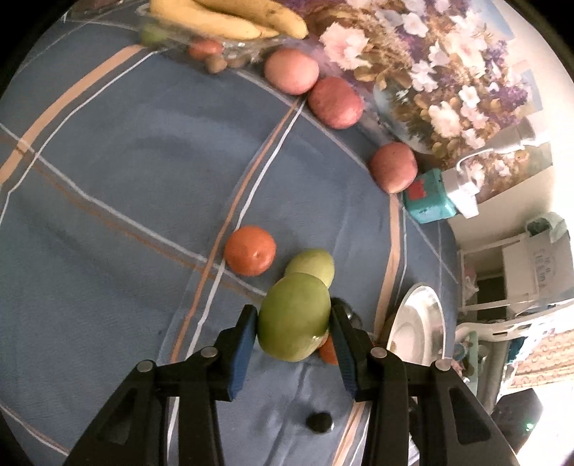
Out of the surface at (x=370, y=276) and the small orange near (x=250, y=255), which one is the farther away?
the surface at (x=370, y=276)
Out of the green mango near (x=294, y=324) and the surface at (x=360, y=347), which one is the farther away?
the green mango near (x=294, y=324)
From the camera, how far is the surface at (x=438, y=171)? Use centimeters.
That's 31.4 centimeters.
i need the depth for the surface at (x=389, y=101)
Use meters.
0.268 meters, roughly.
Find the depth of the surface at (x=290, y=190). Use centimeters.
20.8 centimeters, roughly.
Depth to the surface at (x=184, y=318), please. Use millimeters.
Around 134 millimeters.
